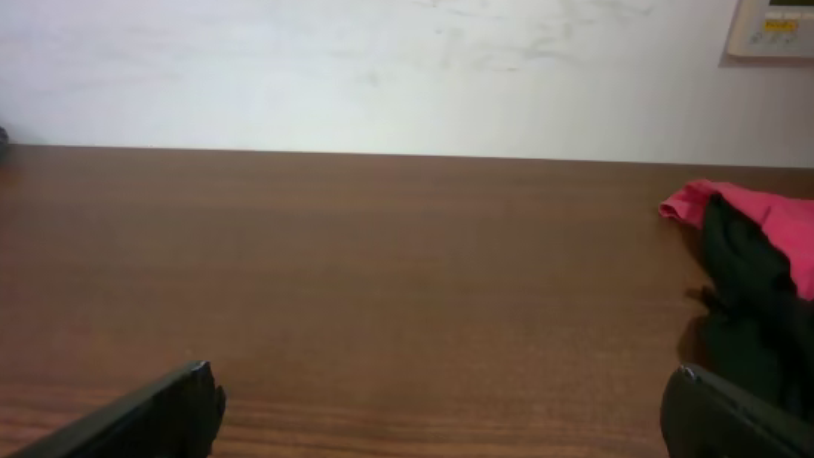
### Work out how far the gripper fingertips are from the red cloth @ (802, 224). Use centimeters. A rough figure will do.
Around 43cm.

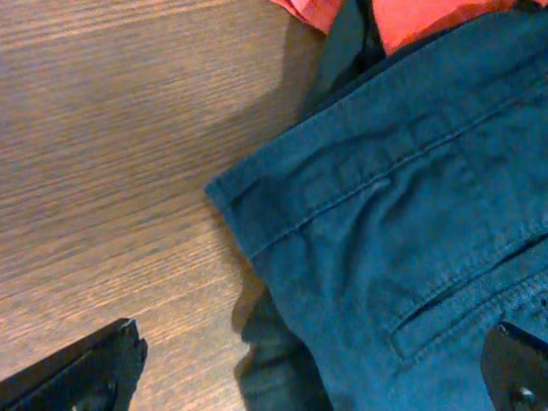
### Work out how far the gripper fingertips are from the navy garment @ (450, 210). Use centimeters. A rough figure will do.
Around 9cm.

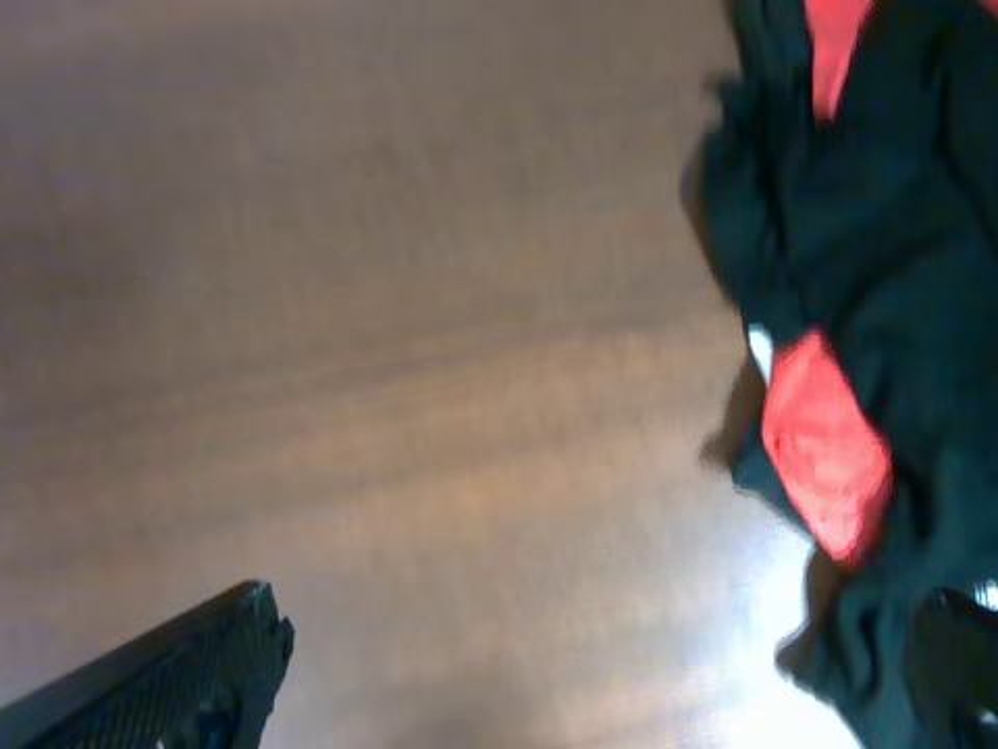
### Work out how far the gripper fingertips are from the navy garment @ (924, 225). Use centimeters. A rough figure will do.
Around 41cm.

